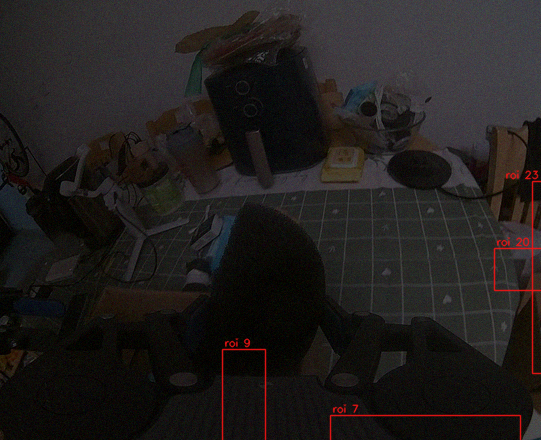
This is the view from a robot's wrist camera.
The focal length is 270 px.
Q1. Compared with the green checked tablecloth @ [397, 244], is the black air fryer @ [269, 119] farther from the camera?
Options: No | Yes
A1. Yes

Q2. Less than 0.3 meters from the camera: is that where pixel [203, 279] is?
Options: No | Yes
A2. No

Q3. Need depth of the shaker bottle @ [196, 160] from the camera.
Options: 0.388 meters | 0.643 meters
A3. 0.643 meters

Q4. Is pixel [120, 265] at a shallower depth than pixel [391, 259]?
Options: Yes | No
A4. No

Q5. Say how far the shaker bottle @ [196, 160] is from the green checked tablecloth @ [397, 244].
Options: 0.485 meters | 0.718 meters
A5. 0.485 meters

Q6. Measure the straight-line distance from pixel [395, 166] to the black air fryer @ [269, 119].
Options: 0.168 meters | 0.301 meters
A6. 0.301 meters

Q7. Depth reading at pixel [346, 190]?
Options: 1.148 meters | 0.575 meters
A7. 0.575 meters

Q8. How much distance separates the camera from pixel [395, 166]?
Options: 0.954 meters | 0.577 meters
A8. 0.577 meters

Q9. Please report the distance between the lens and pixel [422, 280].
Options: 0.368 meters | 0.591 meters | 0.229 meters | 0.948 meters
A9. 0.368 meters

